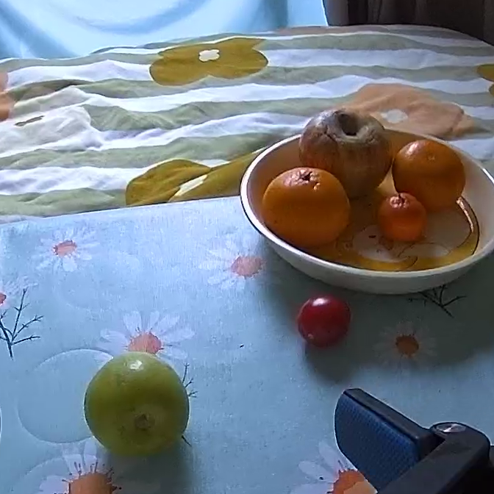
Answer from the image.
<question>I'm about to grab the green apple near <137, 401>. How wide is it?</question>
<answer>Approx. 2.0 in</answer>
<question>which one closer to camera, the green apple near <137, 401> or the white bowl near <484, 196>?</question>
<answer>The green apple</answer>
